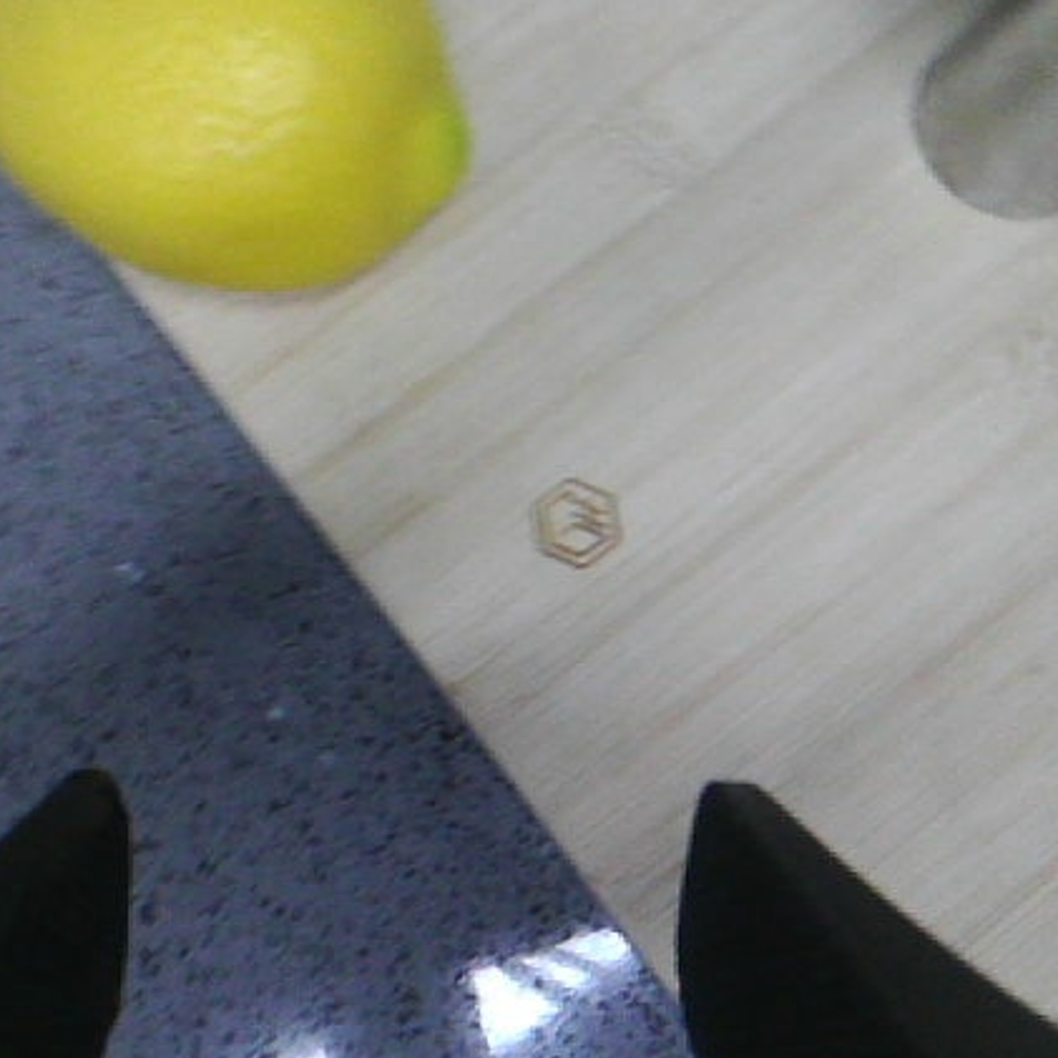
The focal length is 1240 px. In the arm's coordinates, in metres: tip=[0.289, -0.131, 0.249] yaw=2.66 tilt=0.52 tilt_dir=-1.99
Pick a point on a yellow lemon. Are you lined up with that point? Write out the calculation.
Yellow lemon: at (232, 121)
Where the gripper would land: (417, 788)
Gap right in the image ≈ -0.030 m
Gap up in the image ≈ 0.102 m
Image right, in the arm's axes = (cos(yaw), sin(yaw)) = (cos(2.66), sin(2.66)) = (-0.886, 0.463)
Image up, in the arm's axes = (-sin(yaw), cos(yaw)) = (-0.463, -0.886)
Move = gap right * image right + gap up * image up = -0.030 * (-0.886, 0.463) + 0.102 * (-0.463, -0.886) = (-0.021, -0.104) m
Target = tip + move = (0.289, -0.131) + (-0.021, -0.104) = (0.268, -0.235) m
Distance to move = sqrt((-0.021)^2 + (-0.104)^2) = 0.106 m
Lined up (within 0.02 m)? 0.106 >= 0.02, so no
